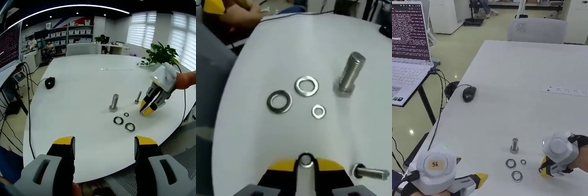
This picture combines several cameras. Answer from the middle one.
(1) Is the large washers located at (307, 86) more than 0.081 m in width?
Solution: Nope
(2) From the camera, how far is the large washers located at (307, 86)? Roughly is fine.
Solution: 0.17 m
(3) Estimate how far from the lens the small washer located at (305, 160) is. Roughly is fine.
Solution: 0.13 m
